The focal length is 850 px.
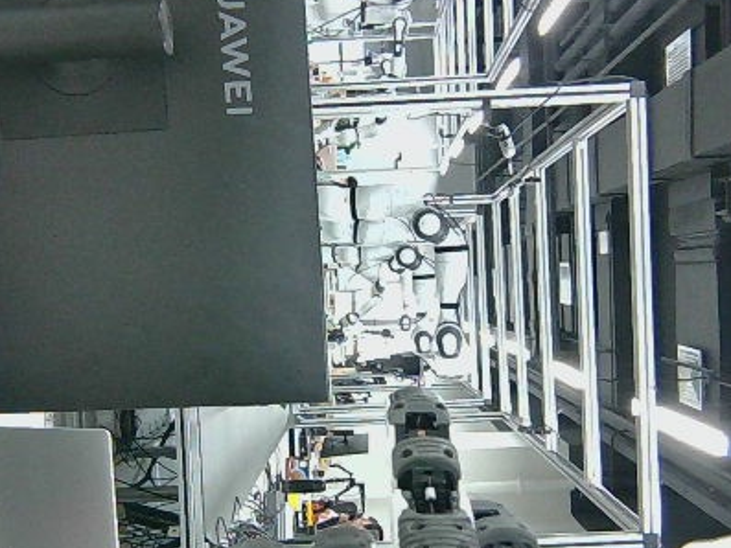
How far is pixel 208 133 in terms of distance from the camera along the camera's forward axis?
633 mm

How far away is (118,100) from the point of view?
2.062 feet

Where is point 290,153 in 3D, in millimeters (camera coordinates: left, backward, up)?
(56, -640, 89)

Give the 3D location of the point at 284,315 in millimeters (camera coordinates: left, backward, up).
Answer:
(62, -653, -32)

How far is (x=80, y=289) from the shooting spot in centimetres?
64.6

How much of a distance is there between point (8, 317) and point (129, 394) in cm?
11.0

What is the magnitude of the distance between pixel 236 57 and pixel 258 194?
9.8 cm

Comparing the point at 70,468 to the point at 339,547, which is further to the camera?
the point at 70,468

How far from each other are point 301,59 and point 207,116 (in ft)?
0.262

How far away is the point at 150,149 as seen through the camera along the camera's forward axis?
2.080ft

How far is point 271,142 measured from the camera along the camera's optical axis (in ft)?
2.088

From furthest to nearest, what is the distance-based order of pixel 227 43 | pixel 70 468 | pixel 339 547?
pixel 70 468 → pixel 227 43 → pixel 339 547

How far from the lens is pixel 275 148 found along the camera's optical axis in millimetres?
638

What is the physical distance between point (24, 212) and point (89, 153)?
6.7cm

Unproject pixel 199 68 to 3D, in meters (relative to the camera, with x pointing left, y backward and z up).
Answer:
(0.120, -0.626, 0.148)

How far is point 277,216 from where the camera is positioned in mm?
643

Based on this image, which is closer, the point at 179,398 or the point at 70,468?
the point at 179,398

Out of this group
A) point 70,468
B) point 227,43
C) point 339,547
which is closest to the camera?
point 339,547

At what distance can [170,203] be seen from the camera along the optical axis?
638 mm

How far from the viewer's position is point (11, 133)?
0.633 meters

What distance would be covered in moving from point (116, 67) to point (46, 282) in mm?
169

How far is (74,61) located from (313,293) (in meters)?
0.239

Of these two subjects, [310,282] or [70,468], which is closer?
[310,282]
